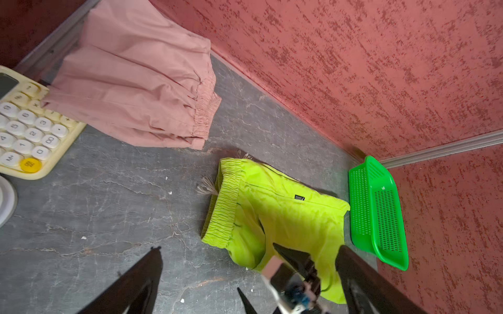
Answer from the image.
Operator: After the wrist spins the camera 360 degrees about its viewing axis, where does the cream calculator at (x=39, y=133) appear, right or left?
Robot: Left.
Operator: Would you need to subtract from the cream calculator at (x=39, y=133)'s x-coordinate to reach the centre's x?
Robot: No.
